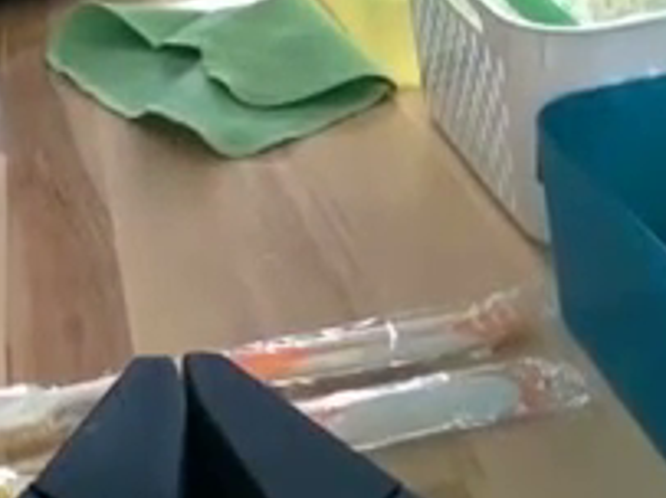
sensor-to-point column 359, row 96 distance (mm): 489
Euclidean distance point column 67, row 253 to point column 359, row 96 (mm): 158
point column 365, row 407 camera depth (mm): 321
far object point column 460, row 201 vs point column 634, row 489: point column 460, row 201
